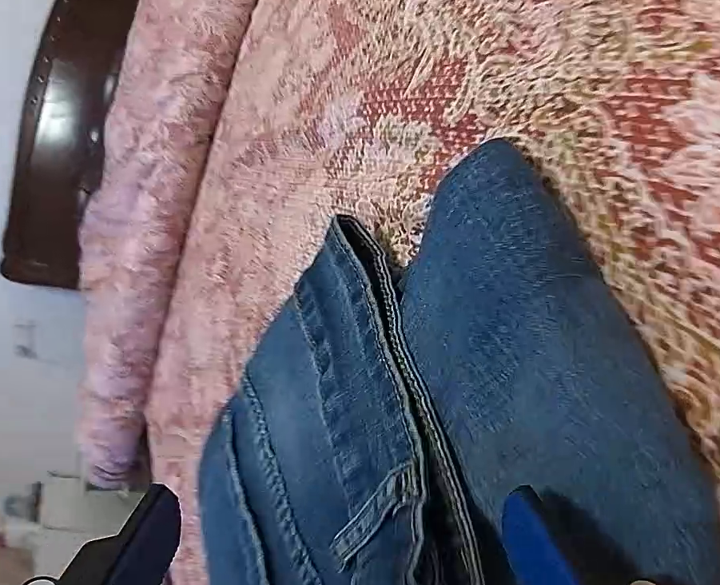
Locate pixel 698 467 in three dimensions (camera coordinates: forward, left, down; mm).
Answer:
(83, -74, 34)

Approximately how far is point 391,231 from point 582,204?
0.094 m

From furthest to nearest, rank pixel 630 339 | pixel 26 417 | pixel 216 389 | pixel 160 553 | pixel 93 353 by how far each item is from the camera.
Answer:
pixel 26 417 → pixel 93 353 → pixel 216 389 → pixel 630 339 → pixel 160 553

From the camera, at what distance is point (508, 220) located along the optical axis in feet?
0.467

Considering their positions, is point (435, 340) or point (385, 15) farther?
point (385, 15)

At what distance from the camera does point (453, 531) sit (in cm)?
13.0

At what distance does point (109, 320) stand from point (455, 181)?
0.810 metres

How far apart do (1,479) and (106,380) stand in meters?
1.823

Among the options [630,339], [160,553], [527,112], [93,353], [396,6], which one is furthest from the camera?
[93,353]

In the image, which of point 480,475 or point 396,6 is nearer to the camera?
point 480,475

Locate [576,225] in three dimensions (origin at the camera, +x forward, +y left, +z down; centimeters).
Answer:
(13.0, -6.1, -2.0)

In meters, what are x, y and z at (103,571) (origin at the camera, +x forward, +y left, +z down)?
(0.068, 0.046, 0.048)

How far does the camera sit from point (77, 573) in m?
0.067

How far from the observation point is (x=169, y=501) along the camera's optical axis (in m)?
0.096

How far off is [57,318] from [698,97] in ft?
7.164

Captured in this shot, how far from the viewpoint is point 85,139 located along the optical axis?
61.82 inches

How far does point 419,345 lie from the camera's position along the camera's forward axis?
0.168 metres

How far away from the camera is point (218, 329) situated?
45.7 centimetres

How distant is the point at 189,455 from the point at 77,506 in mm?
1806

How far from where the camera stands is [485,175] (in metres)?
0.154

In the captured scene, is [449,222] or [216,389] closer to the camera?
[449,222]

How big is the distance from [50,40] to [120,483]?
1.592 m

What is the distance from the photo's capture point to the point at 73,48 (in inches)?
56.88
